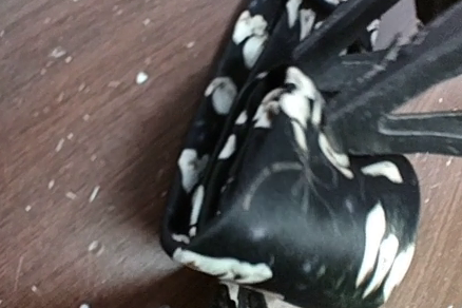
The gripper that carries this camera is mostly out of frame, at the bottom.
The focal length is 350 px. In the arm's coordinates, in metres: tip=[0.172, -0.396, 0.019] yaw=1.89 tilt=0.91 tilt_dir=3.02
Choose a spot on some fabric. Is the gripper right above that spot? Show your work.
Fabric: at (285, 216)
Spot straight below the gripper: (237, 297)
Error right in the image: about -0.008 m, ignoring height (the point only appears right of the landing spot because of the viewpoint)
Error up in the image: about 0.021 m
Image right, in the arm's axes = (cos(yaw), sin(yaw)) = (cos(1.89), sin(1.89)) = (-0.314, 0.949)
Image up, in the arm's axes = (-sin(yaw), cos(yaw)) = (-0.949, -0.314)
Move = error right * image right + error up * image up = -0.008 * (-0.314, 0.949) + 0.021 * (-0.949, -0.314) = (-0.017, -0.014) m
Target = tip + move = (0.172, -0.396) + (-0.017, -0.014) = (0.155, -0.410) m
Distance to move = sqrt((-0.017)^2 + (-0.014)^2) = 0.022 m
Lined up (within 0.02 m)? 0.022 >= 0.02, so no
